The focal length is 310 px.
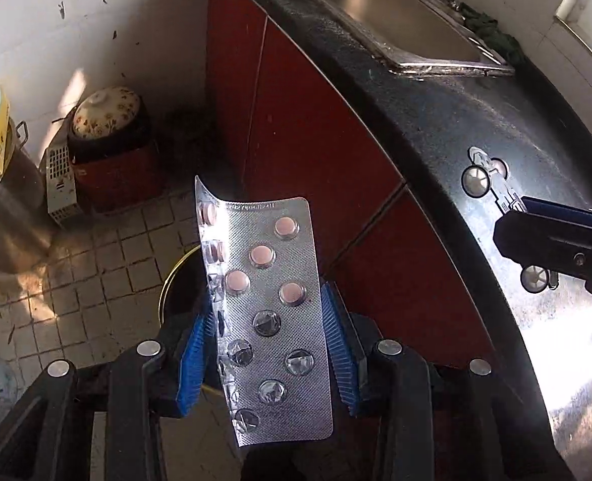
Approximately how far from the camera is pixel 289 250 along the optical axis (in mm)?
132

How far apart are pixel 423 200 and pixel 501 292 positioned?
0.11 metres

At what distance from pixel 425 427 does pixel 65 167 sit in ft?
3.70

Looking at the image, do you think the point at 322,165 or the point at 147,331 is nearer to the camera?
the point at 322,165

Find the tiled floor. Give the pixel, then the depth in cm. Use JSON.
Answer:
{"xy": [104, 259], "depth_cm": 87.9}

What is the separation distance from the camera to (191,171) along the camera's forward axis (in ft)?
3.37

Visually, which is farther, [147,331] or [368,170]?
[147,331]

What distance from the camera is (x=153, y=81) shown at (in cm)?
85.1

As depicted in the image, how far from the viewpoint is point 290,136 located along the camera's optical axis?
0.55 m

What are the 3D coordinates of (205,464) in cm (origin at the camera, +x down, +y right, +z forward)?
(66.4, -24.2, 70.6)

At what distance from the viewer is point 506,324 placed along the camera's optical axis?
0.22m

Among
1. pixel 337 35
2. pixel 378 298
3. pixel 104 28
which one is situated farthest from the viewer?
pixel 104 28

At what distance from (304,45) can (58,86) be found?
33.28 inches

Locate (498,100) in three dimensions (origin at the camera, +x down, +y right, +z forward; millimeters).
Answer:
(-201, 318, 364)

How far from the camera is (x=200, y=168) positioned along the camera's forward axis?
1036 millimetres

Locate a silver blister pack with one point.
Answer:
(273, 319)

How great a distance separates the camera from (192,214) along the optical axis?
101.8cm

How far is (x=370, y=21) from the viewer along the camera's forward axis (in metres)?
0.64

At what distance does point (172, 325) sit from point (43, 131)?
1.14 meters
